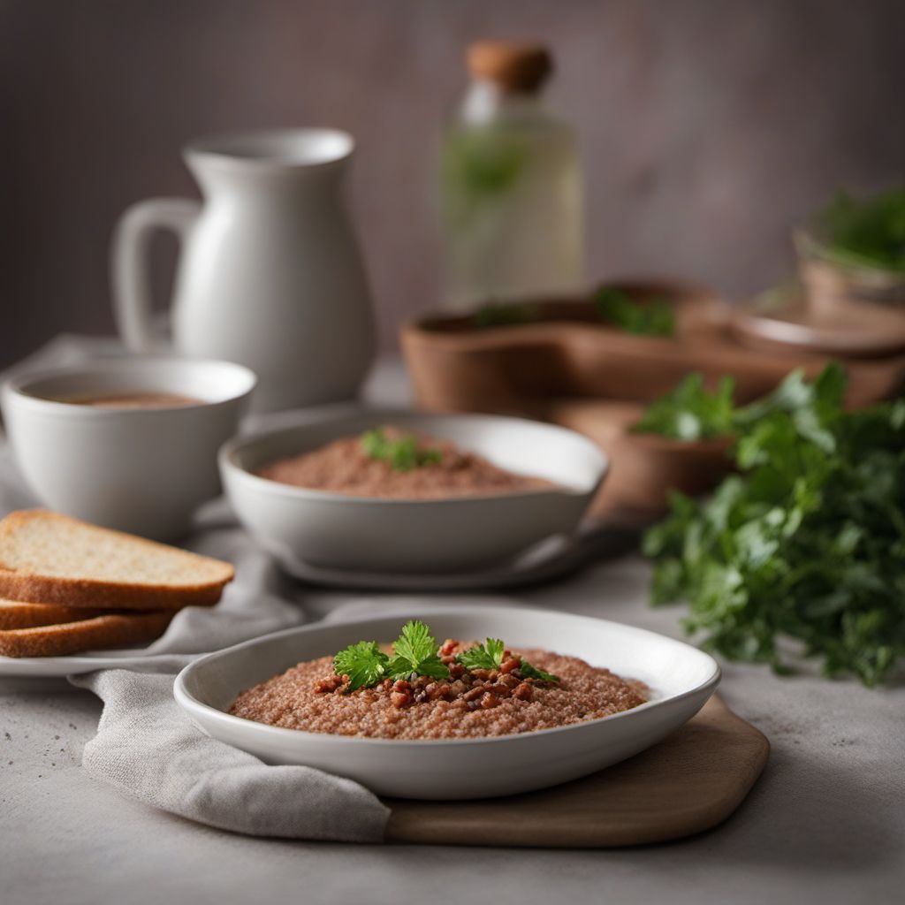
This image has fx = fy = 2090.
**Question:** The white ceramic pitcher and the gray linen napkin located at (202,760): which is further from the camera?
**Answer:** the white ceramic pitcher

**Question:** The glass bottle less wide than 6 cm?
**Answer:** no

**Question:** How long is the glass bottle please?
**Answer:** 19.2 cm

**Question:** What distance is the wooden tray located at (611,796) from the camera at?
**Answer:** 83.9 cm

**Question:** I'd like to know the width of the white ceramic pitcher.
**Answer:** 16.8 cm

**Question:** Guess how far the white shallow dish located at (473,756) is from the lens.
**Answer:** 80.9 cm

